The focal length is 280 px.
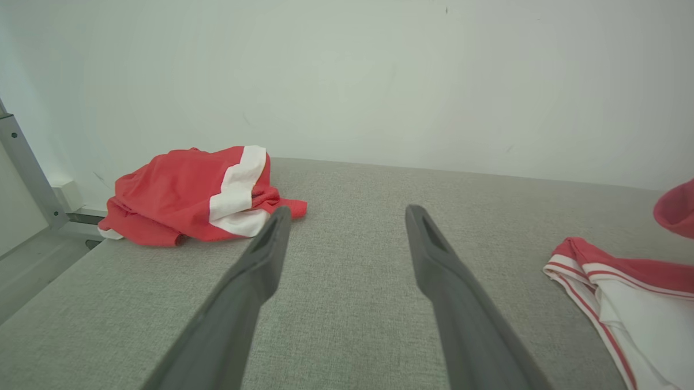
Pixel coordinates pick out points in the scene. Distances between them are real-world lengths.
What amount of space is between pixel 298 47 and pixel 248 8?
11.7 centimetres

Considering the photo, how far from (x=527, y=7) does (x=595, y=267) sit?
1.598 ft

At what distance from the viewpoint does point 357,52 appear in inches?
21.78

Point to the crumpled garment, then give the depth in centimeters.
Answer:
(194, 195), 29.8 centimeters

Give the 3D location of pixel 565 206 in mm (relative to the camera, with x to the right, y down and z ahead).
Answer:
(285, 15, 361)

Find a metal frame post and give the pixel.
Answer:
(22, 160)

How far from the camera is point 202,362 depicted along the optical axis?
0.180ft

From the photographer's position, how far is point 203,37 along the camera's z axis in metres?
0.57

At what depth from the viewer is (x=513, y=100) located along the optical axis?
559 millimetres

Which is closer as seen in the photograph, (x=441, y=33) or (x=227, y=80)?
(x=441, y=33)

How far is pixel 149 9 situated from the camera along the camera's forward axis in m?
0.56

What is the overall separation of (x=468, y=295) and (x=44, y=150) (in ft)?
3.61

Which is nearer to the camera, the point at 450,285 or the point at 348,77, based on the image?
the point at 450,285

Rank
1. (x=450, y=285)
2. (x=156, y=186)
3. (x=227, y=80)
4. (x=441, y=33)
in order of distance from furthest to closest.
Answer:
1. (x=227, y=80)
2. (x=441, y=33)
3. (x=156, y=186)
4. (x=450, y=285)

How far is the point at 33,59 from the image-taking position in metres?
0.63

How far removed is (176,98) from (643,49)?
941 millimetres

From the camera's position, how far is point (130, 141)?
69.0 centimetres

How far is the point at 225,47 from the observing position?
575mm

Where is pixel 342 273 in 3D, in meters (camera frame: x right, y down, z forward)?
(-0.004, 0.070, 0.248)
